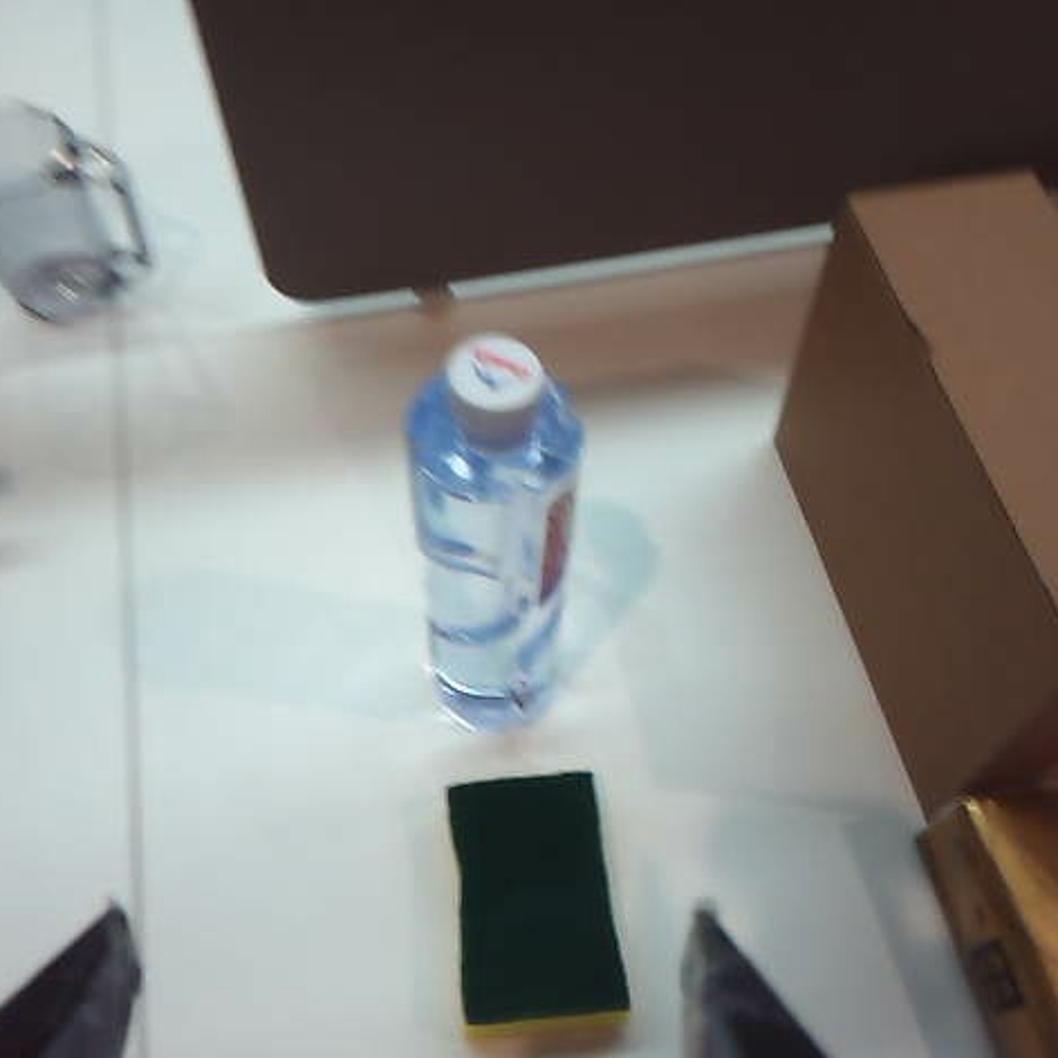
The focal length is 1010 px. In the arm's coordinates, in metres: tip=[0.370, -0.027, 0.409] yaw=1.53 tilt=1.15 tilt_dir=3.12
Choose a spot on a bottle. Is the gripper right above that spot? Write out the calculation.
Bottle: pixel (492, 541)
Where the gripper would land: below the picture
Error right in the picture ~ -0.006 m
Error up in the picture ~ 0.192 m
Picture right, in the arm's axes = (cos(yaw), sin(yaw)) = (cos(1.53), sin(1.53)) = (0.041, 0.999)
Picture up, in the arm's axes = (-sin(yaw), cos(yaw)) = (-0.999, 0.041)
Move = error right * picture right + error up * picture up = -0.006 * (0.041, 0.999) + 0.192 * (-0.999, 0.041) = (-0.192, 0.002) m
Goal = tip + move = (0.370, -0.027) + (-0.192, 0.002) = (0.178, -0.025) m
Distance to move = sqrt((-0.192)**2 + 0.002**2) = 0.192 m
Lined up (within 0.02 m)? 0.192 >= 0.02, so no
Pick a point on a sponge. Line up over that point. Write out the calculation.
Sponge: pixel (536, 899)
Where the gripper would land: below the picture
Error right in the picture ~ 0.008 m
Error up in the picture ~ 0.116 m
Picture right, in the arm's axes = (cos(yaw), sin(yaw)) = (cos(1.53), sin(1.53)) = (0.041, 0.999)
Picture up, in the arm's axes = (-sin(yaw), cos(yaw)) = (-0.999, 0.041)
Move = error right * picture right + error up * picture up = 0.008 * (0.041, 0.999) + 0.116 * (-0.999, 0.041) = (-0.116, 0.013) m
Goal = tip + move = (0.370, -0.027) + (-0.116, 0.013) = (0.254, -0.014) m
Distance to move = sqrt((-0.116)**2 + 0.013**2) = 0.117 m
Lined up to begin with (within 0.02 m)? 0.117 >= 0.02, so no
